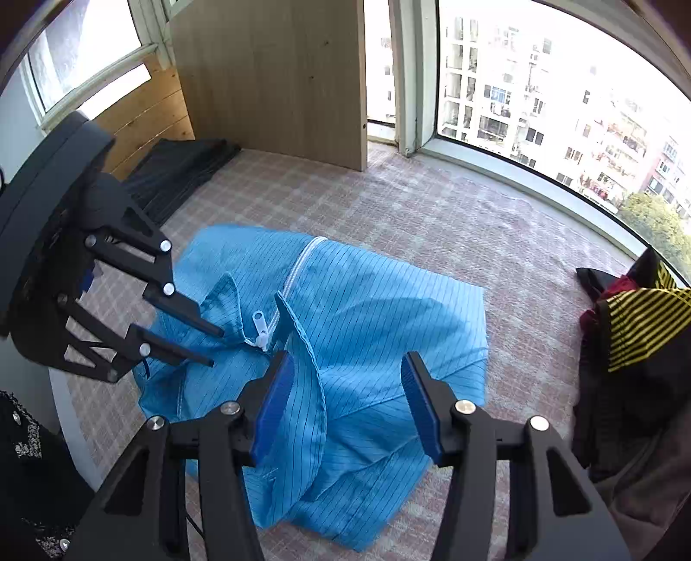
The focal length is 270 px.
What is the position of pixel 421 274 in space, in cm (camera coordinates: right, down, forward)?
(6.0, -1.0, 20.1)

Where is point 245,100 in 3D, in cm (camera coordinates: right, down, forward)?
(-17.7, -33.1, 35.9)

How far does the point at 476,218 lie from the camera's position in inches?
11.26

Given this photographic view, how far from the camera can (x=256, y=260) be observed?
0.756ft

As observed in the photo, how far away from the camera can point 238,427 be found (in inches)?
2.56

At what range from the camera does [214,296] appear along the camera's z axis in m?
0.212

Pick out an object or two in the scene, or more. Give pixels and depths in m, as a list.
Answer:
- blue jacket (367, 345): 0.178 m
- checked bedspread (432, 216): 0.294 m
- wooden panel (277, 78): 0.297 m

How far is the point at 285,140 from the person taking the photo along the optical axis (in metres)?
0.393

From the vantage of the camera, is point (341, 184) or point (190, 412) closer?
point (190, 412)

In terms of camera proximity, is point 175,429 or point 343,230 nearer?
point 175,429

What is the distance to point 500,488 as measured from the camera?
135 mm

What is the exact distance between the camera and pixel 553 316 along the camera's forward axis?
20.6 cm

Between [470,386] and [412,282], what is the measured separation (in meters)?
0.086

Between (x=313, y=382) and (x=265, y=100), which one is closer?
(x=313, y=382)

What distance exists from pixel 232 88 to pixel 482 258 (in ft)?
1.607

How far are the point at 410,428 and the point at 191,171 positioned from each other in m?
0.503

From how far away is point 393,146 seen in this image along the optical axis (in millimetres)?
394

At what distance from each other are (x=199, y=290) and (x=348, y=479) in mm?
205
